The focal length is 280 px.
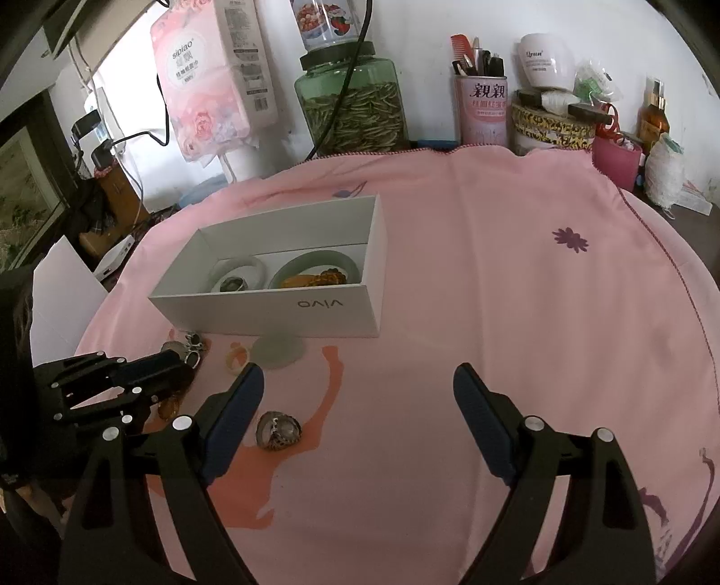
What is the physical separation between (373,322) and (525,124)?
26.7 centimetres

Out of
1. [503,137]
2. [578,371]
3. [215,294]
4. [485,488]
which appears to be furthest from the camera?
[503,137]

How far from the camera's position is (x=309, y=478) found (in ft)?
0.39

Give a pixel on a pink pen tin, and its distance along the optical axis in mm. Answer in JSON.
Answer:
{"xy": [484, 110], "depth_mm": 229}

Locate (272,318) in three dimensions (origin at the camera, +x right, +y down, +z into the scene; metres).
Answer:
(-0.054, 0.015, 0.169)

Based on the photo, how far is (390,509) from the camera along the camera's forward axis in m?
0.10

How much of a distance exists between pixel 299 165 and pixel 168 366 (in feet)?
0.77

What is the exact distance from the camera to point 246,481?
0.12 m

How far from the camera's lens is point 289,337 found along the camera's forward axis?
182 mm

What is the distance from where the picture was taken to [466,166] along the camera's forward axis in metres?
0.26

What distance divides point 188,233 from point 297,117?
0.23m

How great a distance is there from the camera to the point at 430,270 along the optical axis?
0.19 metres

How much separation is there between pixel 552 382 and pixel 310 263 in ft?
0.64

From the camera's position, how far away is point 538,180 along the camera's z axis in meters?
0.23

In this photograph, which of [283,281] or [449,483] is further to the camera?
[283,281]

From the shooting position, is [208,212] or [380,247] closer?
[380,247]

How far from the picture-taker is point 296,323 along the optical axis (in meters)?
0.17

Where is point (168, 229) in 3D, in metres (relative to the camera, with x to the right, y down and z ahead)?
(-0.286, -0.098, 0.338)

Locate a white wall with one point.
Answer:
(428, 27)

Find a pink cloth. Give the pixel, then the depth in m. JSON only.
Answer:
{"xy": [517, 315], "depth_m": 0.152}

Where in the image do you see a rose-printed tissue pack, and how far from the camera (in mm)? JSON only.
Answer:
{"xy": [211, 81], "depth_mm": 217}
